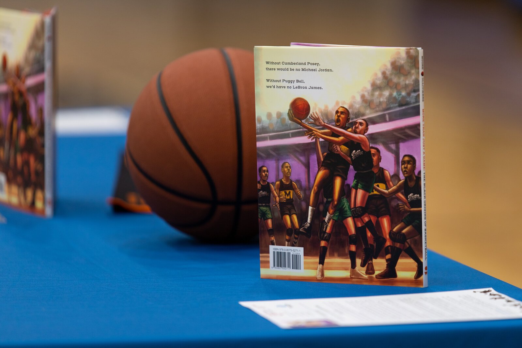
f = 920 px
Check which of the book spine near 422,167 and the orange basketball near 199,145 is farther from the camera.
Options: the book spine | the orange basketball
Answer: the orange basketball
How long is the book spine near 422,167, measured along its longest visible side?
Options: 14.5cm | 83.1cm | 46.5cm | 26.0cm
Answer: 26.0cm
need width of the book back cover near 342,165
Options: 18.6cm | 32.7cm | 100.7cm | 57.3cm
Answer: 18.6cm
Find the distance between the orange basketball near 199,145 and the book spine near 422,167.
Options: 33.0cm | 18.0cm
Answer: 33.0cm
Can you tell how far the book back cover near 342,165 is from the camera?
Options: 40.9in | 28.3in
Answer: 40.9in
